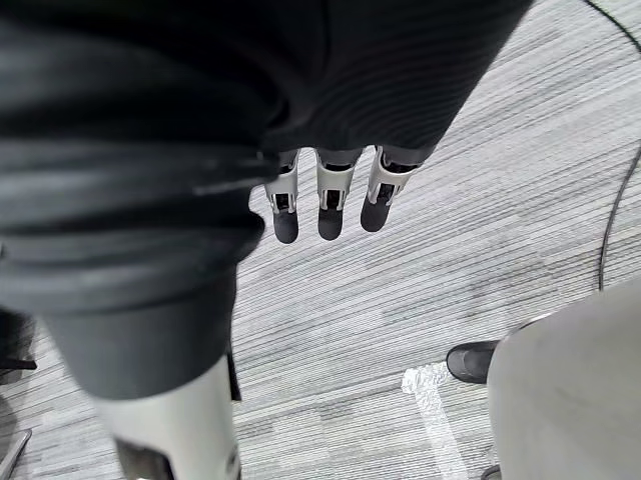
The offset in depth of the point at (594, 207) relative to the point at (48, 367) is -524 millimetres.
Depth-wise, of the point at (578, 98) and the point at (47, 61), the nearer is the point at (47, 61).
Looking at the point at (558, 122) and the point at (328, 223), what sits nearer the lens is the point at (328, 223).
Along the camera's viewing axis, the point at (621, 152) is 478 millimetres out.
